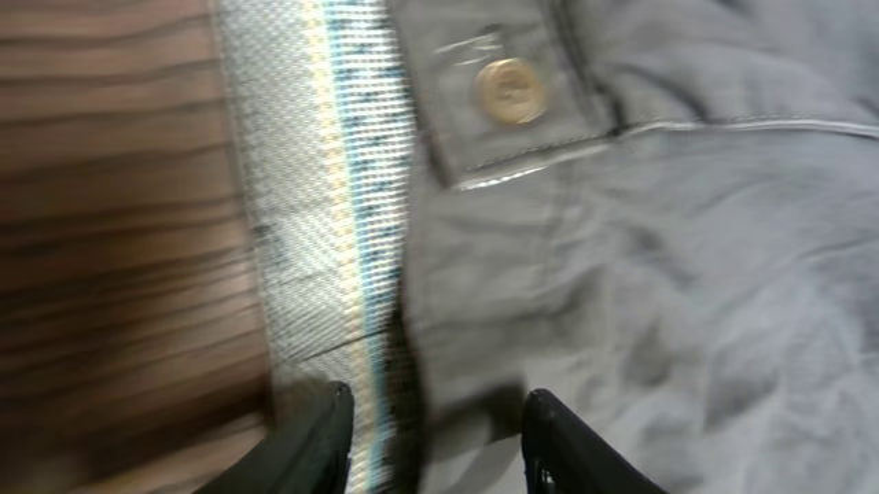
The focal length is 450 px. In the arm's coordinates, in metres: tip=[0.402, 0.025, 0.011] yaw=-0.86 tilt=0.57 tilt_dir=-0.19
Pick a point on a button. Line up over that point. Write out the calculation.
Button: pixel (511, 89)
Where the gripper would land: (413, 383)
Gap right in the picture ~ 0.031 m
Gap up in the picture ~ 0.073 m
Picture right, in the arm's axes = (cos(yaw), sin(yaw)) = (cos(-0.86), sin(-0.86)) = (0.652, -0.758)
Picture up, in the arm's axes = (-sin(yaw), cos(yaw)) = (0.758, 0.652)
Move = gap right * picture right + gap up * picture up = 0.031 * (0.652, -0.758) + 0.073 * (0.758, 0.652) = (0.076, 0.024) m
Goal = tip + move = (0.402, 0.025) + (0.076, 0.024) = (0.478, 0.049) m
Length of the move = sqrt(0.076**2 + 0.024**2) = 0.080 m
Already lined up (within 0.02 m)? 0.080 >= 0.02, so no
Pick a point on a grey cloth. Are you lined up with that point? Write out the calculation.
Grey cloth: pixel (646, 280)
Where the gripper would land: (413, 383)
Gap right in the picture ~ 0.079 m
Gap up in the picture ~ 0.019 m
Picture right, in the arm's axes = (cos(yaw), sin(yaw)) = (cos(-0.86), sin(-0.86)) = (0.652, -0.758)
Picture up, in the arm's axes = (-sin(yaw), cos(yaw)) = (0.758, 0.652)
Move = gap right * picture right + gap up * picture up = 0.079 * (0.652, -0.758) + 0.019 * (0.758, 0.652) = (0.066, -0.047) m
Goal = tip + move = (0.402, 0.025) + (0.066, -0.047) = (0.468, -0.022) m
Length of the move = sqrt(0.066**2 + (-0.047)**2) = 0.081 m
Lined up (within 0.02 m)? 0.081 >= 0.02, so no
